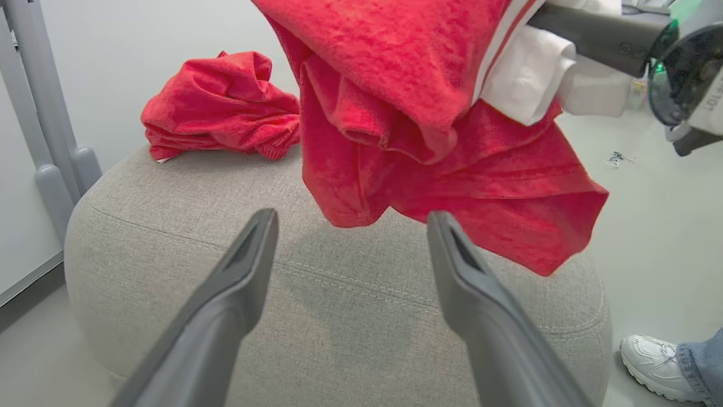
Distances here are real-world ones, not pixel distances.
The spot at pixel (705,275) lies at a distance from the spot at pixel (351,2) of about 1.201 metres.
Between the spot at pixel (8,171) and the spot at pixel (314,103), the greater distance from the camera belongs to the spot at pixel (8,171).
Measured from the camera, the farther of the spot at pixel (540,111) and the spot at pixel (579,333) is the spot at pixel (579,333).
Weighing the spot at pixel (705,275) against the spot at pixel (351,2) for camera distance, the nearer is the spot at pixel (351,2).
Seen from the camera, the spot at pixel (497,92) lies at a depth of 0.201 metres.
